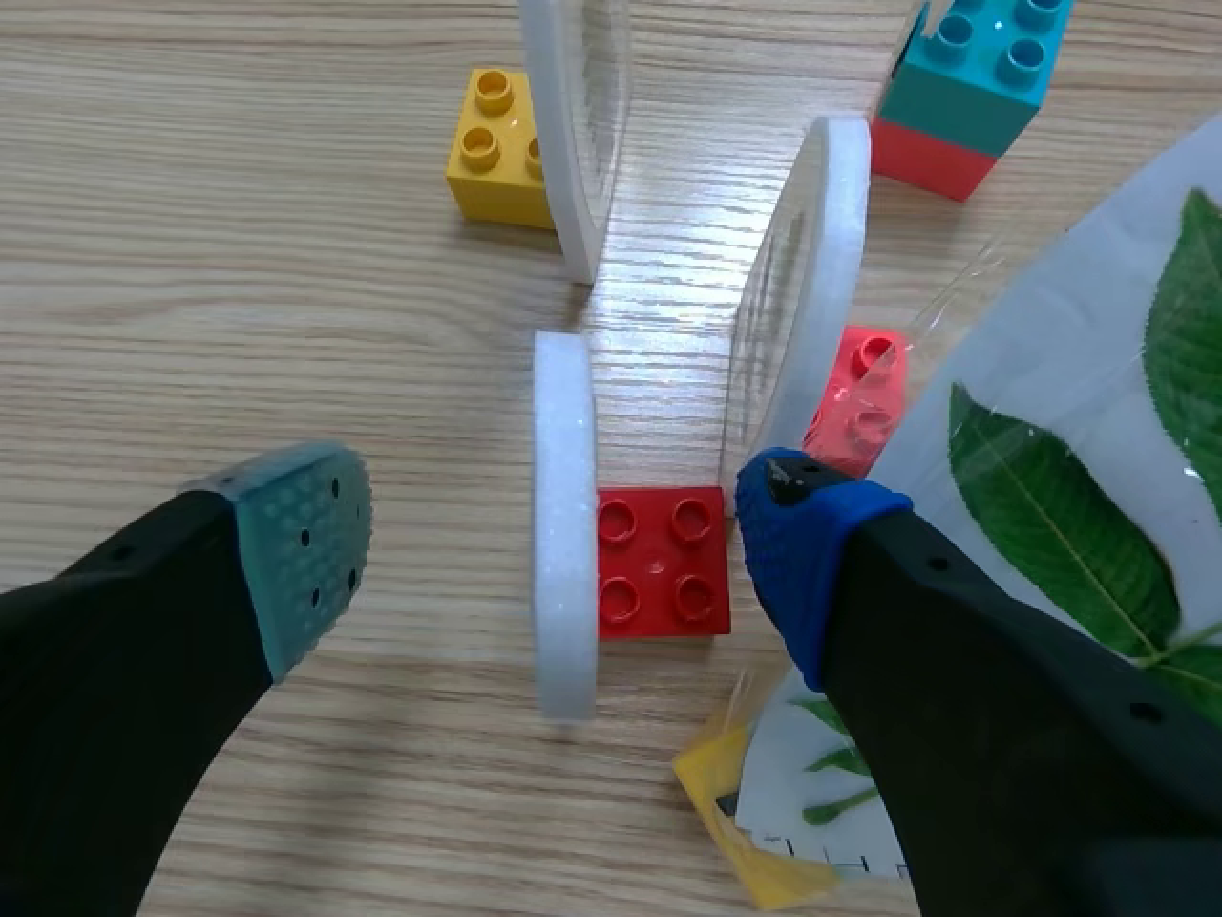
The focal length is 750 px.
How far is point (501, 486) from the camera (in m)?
0.185
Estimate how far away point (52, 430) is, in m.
0.187
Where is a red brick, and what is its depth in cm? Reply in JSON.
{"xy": [663, 558], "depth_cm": 16.1}
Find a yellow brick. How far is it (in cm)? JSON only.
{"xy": [493, 146], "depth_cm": 17.9}
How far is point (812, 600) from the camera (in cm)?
11.1
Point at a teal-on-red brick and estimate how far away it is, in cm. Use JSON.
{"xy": [972, 86], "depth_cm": 16.7}
